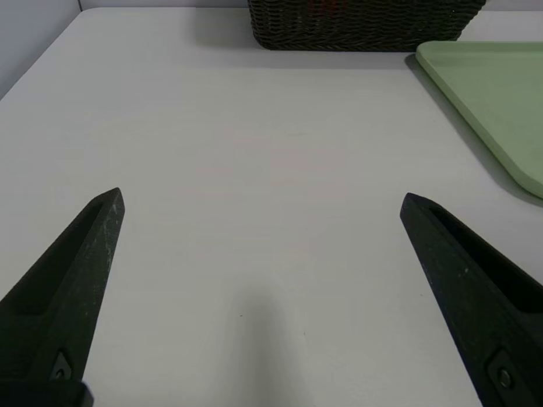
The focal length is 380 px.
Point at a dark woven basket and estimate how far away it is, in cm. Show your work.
Location: (317, 25)
Endpoints: (252, 25), (465, 25)
Span in the image = 465 - 252 = 213 px
True span ~ 23.6 cm
Distance = focal length * true span / span in the image = 380 * 23.6 / 213 = 42.1 cm
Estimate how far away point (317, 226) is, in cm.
24.1
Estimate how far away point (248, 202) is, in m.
0.256
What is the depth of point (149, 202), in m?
0.257
